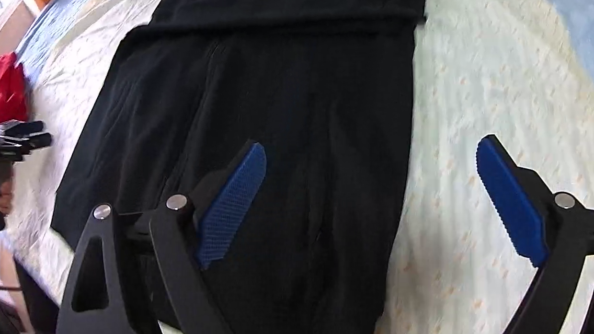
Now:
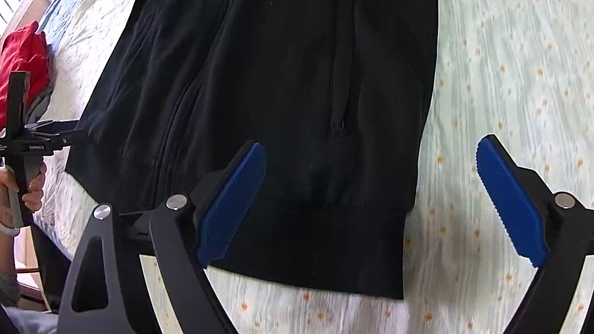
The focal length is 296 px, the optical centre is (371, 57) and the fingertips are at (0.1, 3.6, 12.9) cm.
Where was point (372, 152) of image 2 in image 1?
[345, 265]
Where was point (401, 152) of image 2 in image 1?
[371, 269]
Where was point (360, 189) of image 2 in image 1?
[335, 295]
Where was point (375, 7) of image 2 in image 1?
[350, 112]
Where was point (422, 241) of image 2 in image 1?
out of view
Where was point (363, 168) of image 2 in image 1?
[337, 278]
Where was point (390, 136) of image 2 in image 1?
[362, 252]
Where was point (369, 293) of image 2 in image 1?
out of view
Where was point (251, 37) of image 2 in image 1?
[228, 133]
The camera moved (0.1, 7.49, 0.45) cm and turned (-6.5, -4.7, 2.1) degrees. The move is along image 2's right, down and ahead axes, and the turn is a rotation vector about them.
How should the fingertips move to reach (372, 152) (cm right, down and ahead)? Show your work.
Match in image 1: (345, 265)
Lens distortion: too large to triangulate
Depth ≈ 21.0 cm
Right of the camera ≈ 0.1 cm
Down from the camera ≈ 7.0 cm
Offset = (right, down, depth) − fingertips = (0.1, 7.0, 21.0) − (0.1, 3.6, 12.9) = (0.0, 3.4, 8.1) cm
Between the fingers? no
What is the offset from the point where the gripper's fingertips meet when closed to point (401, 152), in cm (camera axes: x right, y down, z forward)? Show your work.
Match in image 1: (371, 269)
Lens distortion: too large to triangulate
Depth ≈ 20.7 cm
Right of the camera ≈ 2.2 cm
Down from the camera ≈ 7.0 cm
Offset = (right, down, depth) − fingertips = (2.2, 7.0, 20.7) − (0.1, 3.6, 12.9) = (2.1, 3.4, 7.8) cm
Between the fingers? no
